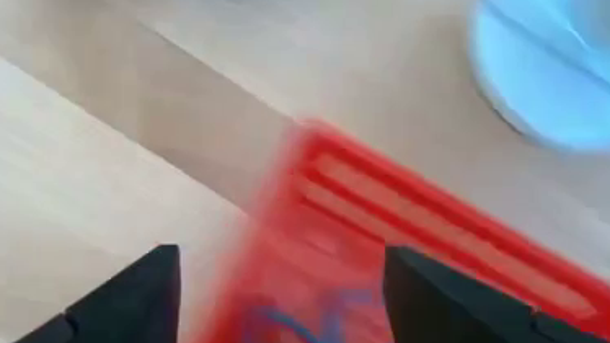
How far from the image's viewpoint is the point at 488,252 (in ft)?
0.752

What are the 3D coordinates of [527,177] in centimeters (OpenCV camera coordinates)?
(10.8, 0.3, 27.6)

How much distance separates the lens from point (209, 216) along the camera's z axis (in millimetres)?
223

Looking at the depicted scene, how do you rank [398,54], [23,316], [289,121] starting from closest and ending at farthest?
[23,316] → [289,121] → [398,54]

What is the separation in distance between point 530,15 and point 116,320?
0.266m

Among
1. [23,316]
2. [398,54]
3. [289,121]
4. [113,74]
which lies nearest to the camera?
[23,316]

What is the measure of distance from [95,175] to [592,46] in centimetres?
24.6

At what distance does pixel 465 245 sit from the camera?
9.01 inches

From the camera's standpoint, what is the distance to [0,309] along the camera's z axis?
191mm

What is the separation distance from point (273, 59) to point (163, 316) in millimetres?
179

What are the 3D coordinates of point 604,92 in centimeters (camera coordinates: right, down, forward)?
(14.8, -3.9, 28.5)

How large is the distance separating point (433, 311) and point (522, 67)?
21.7 cm

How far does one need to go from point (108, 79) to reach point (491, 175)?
186 mm

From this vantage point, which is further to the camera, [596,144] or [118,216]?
[596,144]

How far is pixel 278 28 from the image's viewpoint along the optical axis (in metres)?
0.251

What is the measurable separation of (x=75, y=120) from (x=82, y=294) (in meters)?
0.072

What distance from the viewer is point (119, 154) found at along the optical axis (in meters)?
0.217

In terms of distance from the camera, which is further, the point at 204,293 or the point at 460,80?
the point at 460,80

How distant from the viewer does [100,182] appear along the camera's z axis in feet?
0.695

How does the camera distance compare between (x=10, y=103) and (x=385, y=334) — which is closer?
(x=10, y=103)

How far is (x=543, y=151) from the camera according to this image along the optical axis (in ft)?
0.925

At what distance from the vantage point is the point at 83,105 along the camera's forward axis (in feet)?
0.710

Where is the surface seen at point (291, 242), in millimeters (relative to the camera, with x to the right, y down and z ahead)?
(-7, 30, 229)
